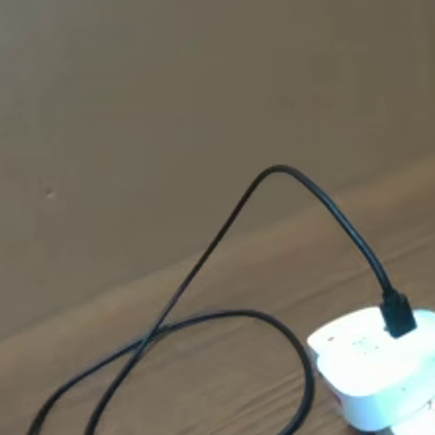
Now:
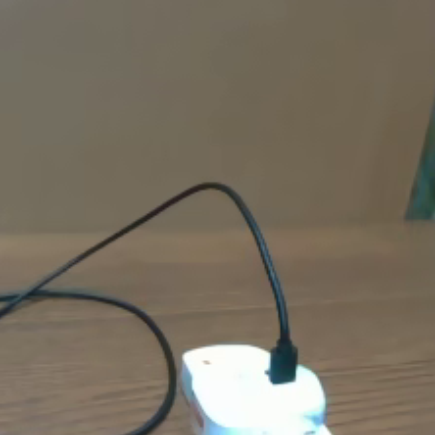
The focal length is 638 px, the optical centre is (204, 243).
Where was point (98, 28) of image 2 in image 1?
[121, 69]
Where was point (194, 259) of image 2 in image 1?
[295, 243]
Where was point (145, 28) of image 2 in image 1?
[163, 49]
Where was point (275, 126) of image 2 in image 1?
[323, 85]
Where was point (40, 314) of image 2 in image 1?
[168, 349]
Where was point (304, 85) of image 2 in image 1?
[335, 33]
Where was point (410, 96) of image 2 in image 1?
out of view
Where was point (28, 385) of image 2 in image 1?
[175, 418]
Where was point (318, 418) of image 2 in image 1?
out of view
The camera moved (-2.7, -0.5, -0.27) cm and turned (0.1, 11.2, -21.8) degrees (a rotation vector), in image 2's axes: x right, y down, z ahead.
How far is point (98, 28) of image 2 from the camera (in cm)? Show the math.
In image 1: (121, 69)
Lens distortion: small
Corrected for the turn = (121, 69) rotated by (-0.1, -11.2, 21.8) degrees = (67, 21)
Shift in x = 67 - 98 = -31 px
Pixels from centre = 67 - 204 = -137 px
Depth = (focal length * move right - pixels from centre * move ahead) / shift = (638 * (-2.7) - (-137) * (-0.27)) / (-31) = (-1722.6 - 36.99) / (-31) = -1759.59 / (-31) = 56.8 cm
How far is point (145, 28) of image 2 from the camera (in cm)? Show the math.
In image 1: (163, 49)
Lens distortion: small
Corrected for the turn = (163, 49) rotated by (-0.1, -11.2, 21.8) degrees = (115, 21)
Shift in x = 115 - 145 = -30 px
Pixels from centre = 115 - 204 = -89 px
Depth = (focal length * move right - pixels from centre * move ahead) / shift = (638 * (-2.7) - (-89) * (-0.27)) / (-30) = (-1722.6 - 24.03) / (-30) = -1746.63 / (-30) = 58.2 cm
